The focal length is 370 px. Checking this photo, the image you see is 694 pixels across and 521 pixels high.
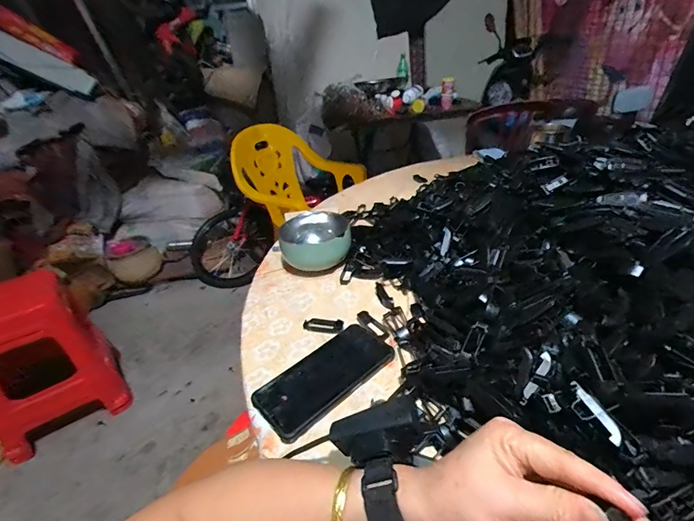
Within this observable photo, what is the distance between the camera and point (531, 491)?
219 millimetres

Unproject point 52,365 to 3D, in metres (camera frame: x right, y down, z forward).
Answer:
(-0.966, 0.344, 1.207)

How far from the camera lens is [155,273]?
2096 millimetres

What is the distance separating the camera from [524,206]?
517 millimetres

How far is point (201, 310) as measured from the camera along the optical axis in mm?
1874

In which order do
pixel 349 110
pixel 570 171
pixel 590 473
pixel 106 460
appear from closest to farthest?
pixel 590 473
pixel 570 171
pixel 106 460
pixel 349 110

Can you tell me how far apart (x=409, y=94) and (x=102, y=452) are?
219.3cm

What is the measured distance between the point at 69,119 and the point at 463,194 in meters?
2.034

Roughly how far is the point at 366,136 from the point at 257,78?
97.5 cm

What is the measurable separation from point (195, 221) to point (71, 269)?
68.4 centimetres

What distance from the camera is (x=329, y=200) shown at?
2.954ft

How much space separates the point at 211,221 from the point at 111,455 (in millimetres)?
1343

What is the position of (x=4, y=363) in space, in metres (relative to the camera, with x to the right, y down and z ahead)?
(-1.051, 0.316, 1.129)

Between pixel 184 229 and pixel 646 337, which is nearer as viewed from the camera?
pixel 646 337

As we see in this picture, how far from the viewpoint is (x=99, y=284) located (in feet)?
6.571

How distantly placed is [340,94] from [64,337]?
1.668 m

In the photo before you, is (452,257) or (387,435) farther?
(452,257)

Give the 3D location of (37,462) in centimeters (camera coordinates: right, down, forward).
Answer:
(-102.8, 66.9, 122.1)

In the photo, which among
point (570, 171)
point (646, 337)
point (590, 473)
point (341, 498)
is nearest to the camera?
point (590, 473)

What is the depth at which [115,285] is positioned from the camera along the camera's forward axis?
6.688 ft

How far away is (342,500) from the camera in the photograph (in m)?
0.261

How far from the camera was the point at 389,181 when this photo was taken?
3.204 ft

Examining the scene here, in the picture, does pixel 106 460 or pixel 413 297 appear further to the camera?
pixel 106 460
